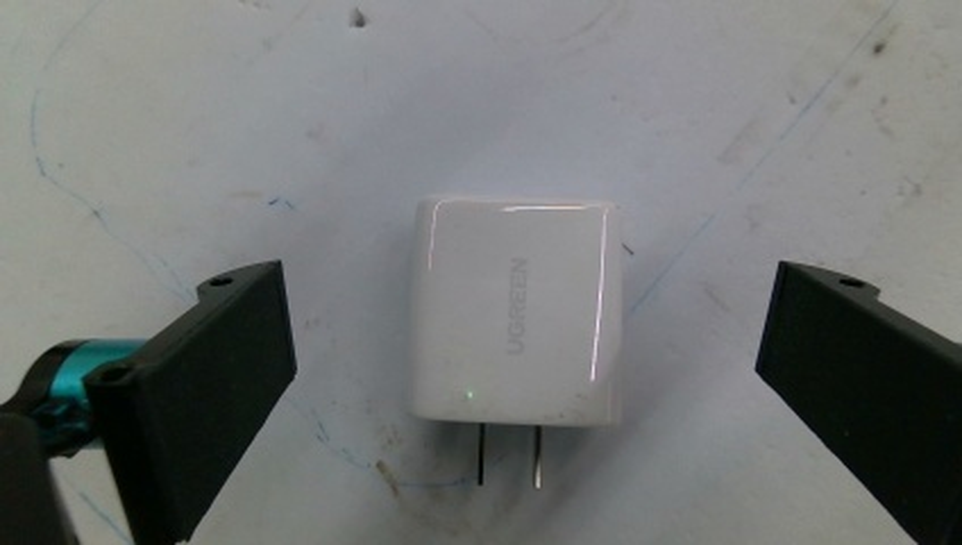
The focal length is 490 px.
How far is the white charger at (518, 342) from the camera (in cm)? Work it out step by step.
Physical span ≈ 4.5 cm
Edge pixels: (411, 342), (620, 342)
Apparent span = 620 - 411 = 209 px
Depth = focal length · physical span / apparent span = 490 · 4.5 / 209 = 10.6 cm
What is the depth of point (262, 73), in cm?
14.0
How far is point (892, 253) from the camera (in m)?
0.13
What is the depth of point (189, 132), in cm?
13.7
